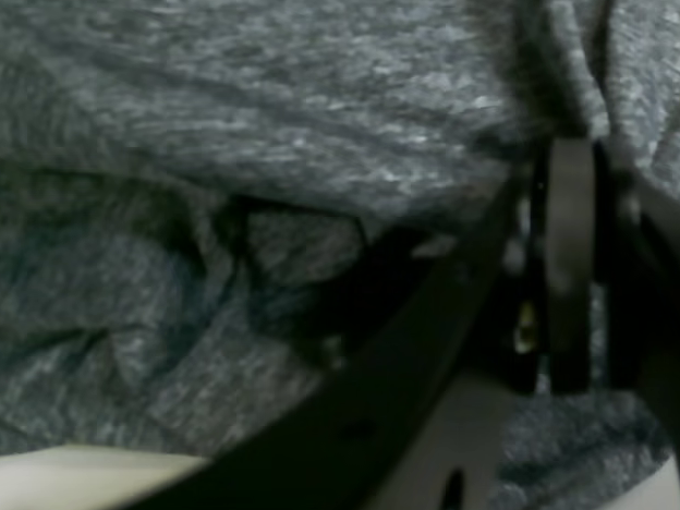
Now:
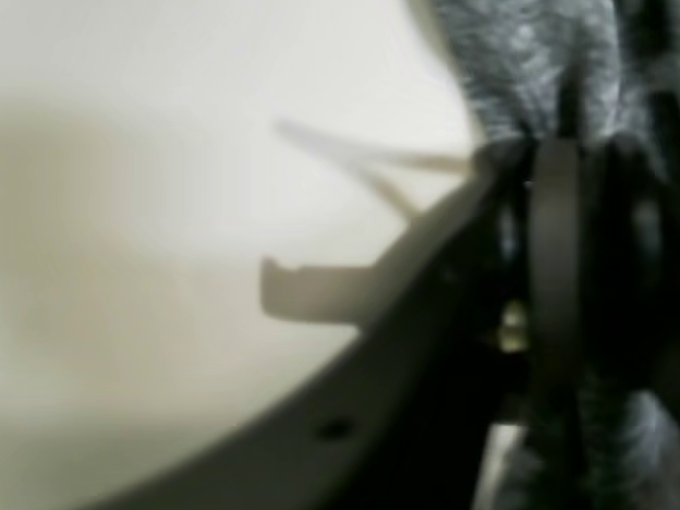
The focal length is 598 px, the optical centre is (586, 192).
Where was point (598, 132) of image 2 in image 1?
moved
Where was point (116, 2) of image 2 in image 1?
out of view
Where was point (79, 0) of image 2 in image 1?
out of view
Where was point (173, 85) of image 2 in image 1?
out of view
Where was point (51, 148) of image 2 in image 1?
out of view
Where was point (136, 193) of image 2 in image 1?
out of view
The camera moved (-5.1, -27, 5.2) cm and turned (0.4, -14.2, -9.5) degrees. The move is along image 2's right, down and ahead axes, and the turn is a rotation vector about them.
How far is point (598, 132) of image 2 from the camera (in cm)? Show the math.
In image 1: it moved, so can't triangulate
Estimated depth ≈ 10.5 cm
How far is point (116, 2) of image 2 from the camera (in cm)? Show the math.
In image 1: out of view, so can't triangulate
Estimated depth ≈ 11.6 cm
